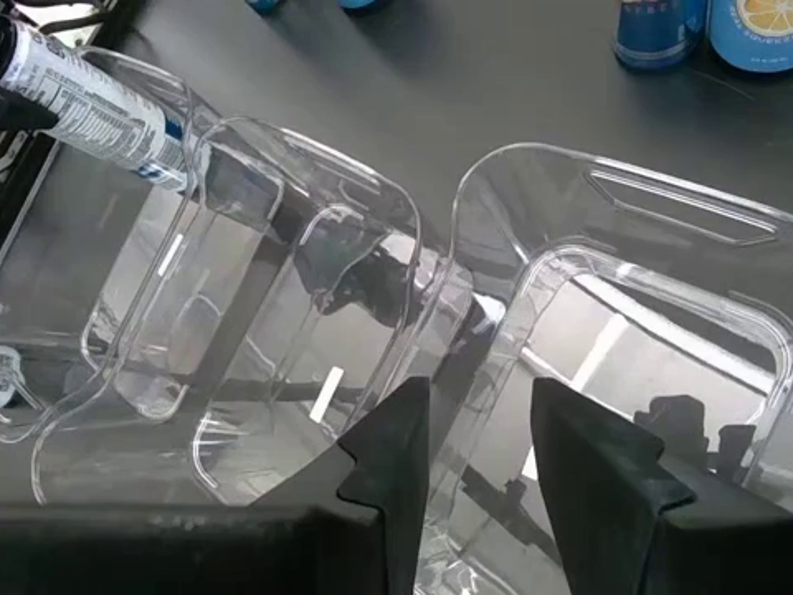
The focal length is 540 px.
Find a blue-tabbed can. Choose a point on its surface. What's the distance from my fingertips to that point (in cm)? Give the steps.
Where the fingertips would meet: pixel (482, 392), depth ≈ 10.9 cm
Blue-tabbed can: pixel (666, 27), depth ≈ 28.1 cm
Forward = object depth - fingertip depth = 28.1 - 10.9 = 17.2 cm
Right of the fingertips ≈ 11.5 cm
Down from the fingertips ≈ -16.4 cm
Distance = √(forward² + right² + down²) = √(17.2² + 11.5² + (-16.4)²) = 26.4 cm
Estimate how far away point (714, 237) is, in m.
0.220
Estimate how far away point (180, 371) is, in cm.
43.0
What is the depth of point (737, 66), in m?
0.289
